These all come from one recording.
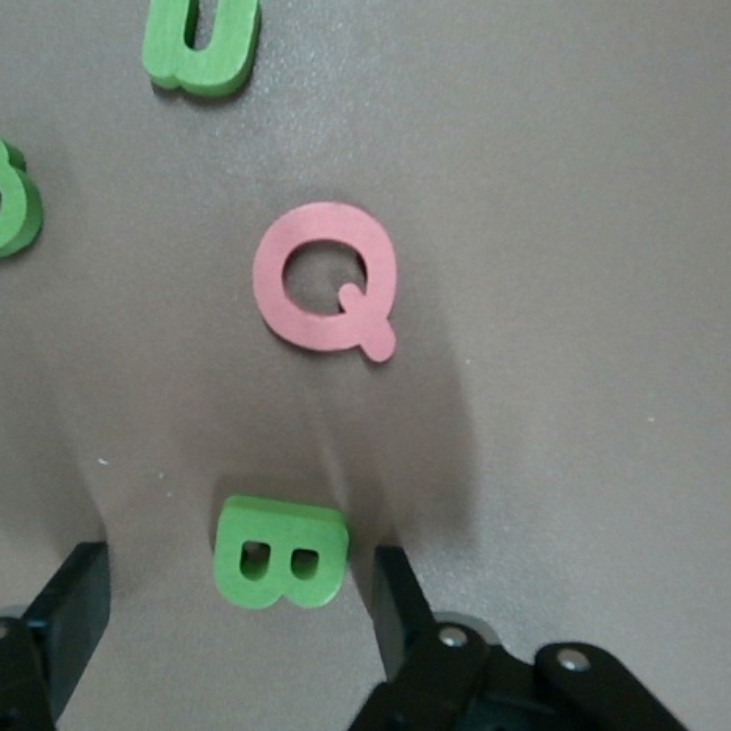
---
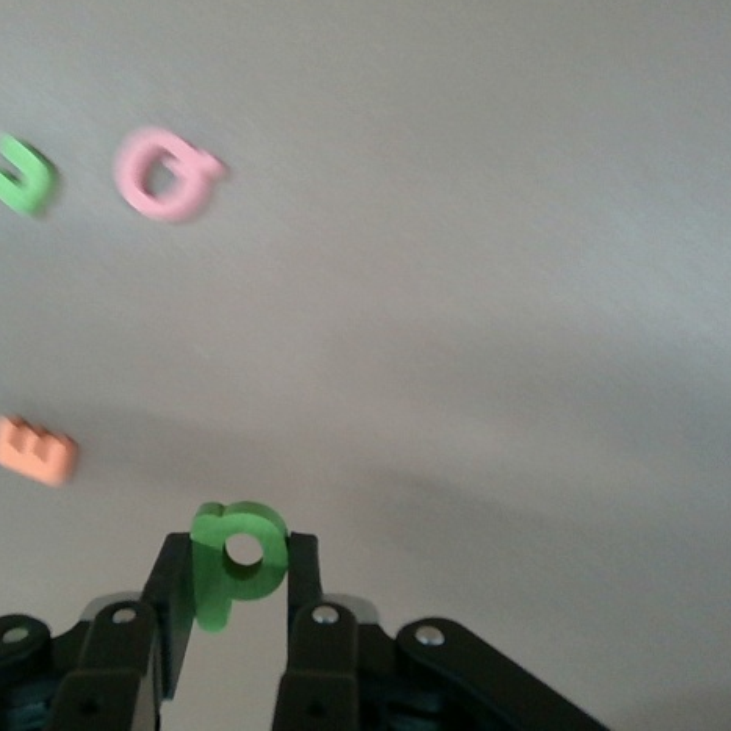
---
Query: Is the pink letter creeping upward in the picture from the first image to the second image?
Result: Yes
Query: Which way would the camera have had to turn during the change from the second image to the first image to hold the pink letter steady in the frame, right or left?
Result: Right
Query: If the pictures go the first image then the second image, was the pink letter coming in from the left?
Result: No
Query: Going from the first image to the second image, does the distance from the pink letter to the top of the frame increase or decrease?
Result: Decrease
